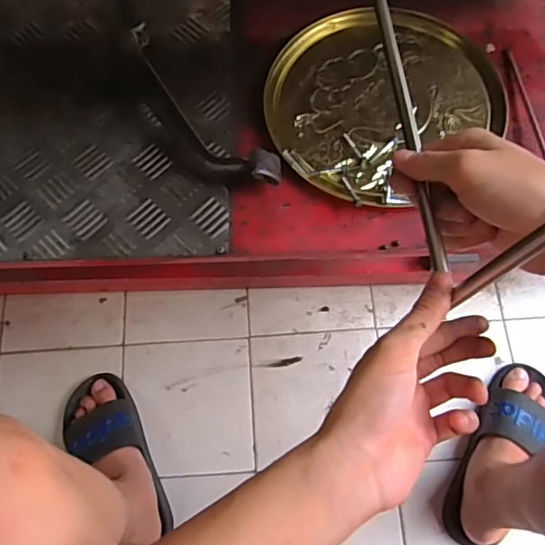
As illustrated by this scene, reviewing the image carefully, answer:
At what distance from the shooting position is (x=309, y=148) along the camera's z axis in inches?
23.67

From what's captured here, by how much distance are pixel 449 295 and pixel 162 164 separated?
0.384m

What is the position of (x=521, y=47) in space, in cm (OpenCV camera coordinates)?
(29.7, -26.8, 65.4)

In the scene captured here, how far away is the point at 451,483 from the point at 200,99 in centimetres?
61.9

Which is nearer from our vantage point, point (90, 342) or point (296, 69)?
point (296, 69)

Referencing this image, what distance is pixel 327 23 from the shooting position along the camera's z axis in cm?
66.4

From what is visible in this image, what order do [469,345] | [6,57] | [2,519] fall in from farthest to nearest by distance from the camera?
[6,57]
[469,345]
[2,519]

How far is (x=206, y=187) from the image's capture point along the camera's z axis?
0.587 m

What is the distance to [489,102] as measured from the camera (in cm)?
61.8

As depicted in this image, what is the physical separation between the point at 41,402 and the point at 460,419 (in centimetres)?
68.4

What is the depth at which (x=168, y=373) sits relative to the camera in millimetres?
846

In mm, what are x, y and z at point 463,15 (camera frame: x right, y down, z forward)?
(234, -314, 670)

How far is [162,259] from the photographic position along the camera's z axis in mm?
565

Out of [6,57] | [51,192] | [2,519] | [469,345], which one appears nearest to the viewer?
[2,519]

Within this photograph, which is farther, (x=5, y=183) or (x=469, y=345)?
(x=5, y=183)

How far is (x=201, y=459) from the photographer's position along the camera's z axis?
802mm

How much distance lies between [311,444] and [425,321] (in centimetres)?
9.3

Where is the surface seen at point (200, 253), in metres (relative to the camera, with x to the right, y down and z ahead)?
(-0.074, -0.020, 0.562)

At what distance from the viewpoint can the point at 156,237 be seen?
1.864 ft

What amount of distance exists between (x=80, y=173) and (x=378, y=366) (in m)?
0.432

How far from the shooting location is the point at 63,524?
323 mm

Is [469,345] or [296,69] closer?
[469,345]

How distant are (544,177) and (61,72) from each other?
1.855ft
